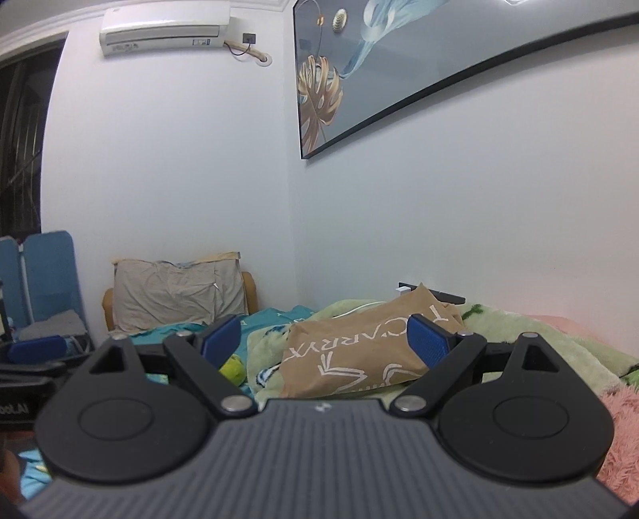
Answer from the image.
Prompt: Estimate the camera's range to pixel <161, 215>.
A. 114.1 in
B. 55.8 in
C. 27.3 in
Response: B.

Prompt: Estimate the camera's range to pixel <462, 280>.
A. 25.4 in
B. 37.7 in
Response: A.

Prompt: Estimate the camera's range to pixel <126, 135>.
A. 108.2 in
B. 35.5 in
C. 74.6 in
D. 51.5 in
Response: D.

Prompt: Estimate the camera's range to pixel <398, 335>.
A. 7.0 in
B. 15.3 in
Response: B.

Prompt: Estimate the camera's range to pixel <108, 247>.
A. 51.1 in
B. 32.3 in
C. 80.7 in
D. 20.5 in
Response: A.

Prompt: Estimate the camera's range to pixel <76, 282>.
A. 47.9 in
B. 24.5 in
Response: A.

